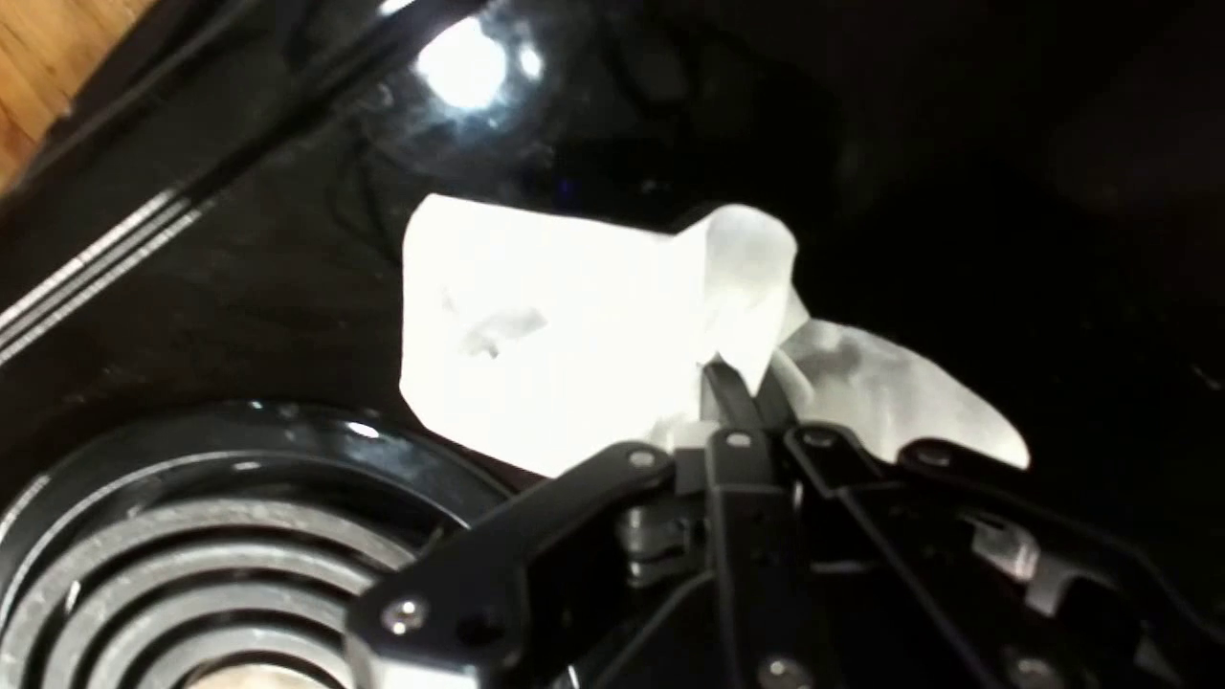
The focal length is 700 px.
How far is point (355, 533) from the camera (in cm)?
17.4
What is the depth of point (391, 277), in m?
0.172
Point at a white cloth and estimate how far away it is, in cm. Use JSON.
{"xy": [571, 314], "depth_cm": 16.7}
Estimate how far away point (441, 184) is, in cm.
16.6
